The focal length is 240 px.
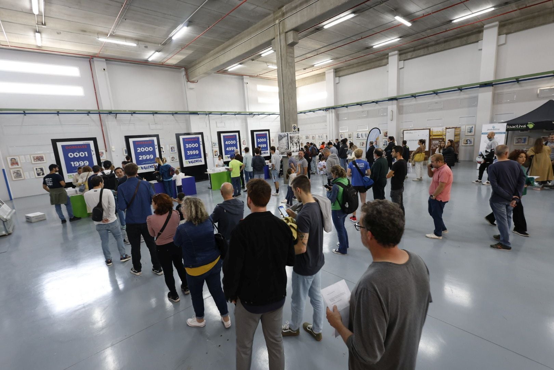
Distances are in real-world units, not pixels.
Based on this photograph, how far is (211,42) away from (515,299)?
12.0m

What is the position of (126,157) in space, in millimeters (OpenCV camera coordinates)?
(-6133, -1123, 9984)

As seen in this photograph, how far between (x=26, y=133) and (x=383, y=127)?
1697cm

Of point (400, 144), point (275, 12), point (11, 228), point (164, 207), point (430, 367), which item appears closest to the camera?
point (430, 367)

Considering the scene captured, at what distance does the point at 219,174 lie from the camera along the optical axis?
10.3 m

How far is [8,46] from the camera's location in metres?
8.98

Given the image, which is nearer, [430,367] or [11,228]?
[430,367]

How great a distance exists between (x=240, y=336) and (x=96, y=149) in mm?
12397

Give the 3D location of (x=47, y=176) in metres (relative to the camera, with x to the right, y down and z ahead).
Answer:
(-6.08, -0.22, 6.48)

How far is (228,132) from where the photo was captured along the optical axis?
1488 centimetres

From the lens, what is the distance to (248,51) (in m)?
9.75

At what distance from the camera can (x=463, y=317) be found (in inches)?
104

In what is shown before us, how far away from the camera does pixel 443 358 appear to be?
2.20 meters

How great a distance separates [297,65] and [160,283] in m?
14.0

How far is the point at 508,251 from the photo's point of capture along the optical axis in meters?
3.89

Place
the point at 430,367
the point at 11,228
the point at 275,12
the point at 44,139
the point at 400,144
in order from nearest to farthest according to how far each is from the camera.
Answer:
the point at 430,367 < the point at 11,228 < the point at 275,12 < the point at 44,139 < the point at 400,144

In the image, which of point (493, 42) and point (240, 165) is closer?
point (240, 165)

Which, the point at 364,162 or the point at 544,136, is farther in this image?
the point at 544,136

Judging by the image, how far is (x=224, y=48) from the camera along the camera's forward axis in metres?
10.7

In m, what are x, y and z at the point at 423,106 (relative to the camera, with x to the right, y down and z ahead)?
(7.81, -4.20, 13.05)

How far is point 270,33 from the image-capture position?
8.83 m

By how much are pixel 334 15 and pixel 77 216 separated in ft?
32.1

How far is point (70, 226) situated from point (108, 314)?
4.94m
